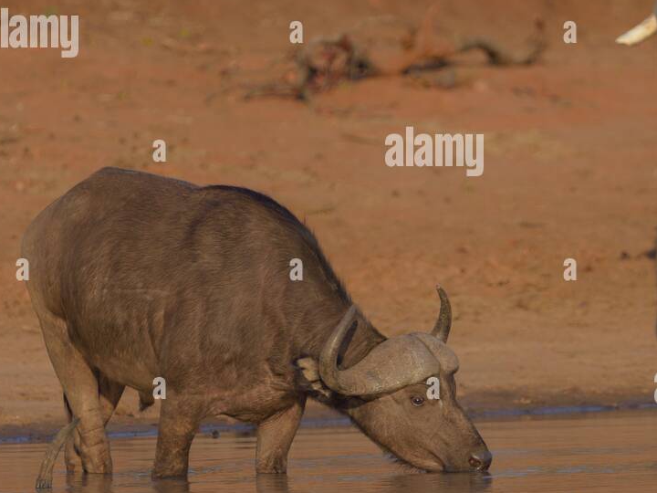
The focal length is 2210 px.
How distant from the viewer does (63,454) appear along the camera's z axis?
10.6m

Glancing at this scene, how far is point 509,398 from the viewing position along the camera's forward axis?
1282cm

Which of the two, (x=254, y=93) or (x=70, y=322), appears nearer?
(x=70, y=322)

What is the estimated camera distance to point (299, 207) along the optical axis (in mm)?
16496

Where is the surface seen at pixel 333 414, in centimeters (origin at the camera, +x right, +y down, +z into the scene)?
(3, 96, 1268)

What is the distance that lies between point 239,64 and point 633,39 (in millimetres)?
8371

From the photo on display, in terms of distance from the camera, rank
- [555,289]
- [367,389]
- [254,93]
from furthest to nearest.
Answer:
[254,93]
[555,289]
[367,389]

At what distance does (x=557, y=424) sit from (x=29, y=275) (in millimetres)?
3114

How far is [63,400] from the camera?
37.4ft

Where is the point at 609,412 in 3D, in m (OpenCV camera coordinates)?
(1.59, 0.94, 12.52)

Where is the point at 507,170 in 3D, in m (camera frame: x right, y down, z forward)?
(1.44, -0.61, 17.74)

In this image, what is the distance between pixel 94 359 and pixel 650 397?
4030 millimetres

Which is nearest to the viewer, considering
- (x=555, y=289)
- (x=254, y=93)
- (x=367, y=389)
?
(x=367, y=389)

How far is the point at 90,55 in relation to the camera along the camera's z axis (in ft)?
63.3

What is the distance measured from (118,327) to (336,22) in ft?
39.4

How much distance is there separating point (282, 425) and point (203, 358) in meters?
0.56

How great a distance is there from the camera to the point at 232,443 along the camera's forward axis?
11730 millimetres

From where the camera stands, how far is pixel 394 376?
9325mm

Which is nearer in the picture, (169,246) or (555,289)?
(169,246)

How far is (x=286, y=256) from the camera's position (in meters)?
9.81

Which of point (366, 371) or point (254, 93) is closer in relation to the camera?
point (366, 371)

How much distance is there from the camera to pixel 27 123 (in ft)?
57.7

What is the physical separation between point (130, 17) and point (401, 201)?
4.97m
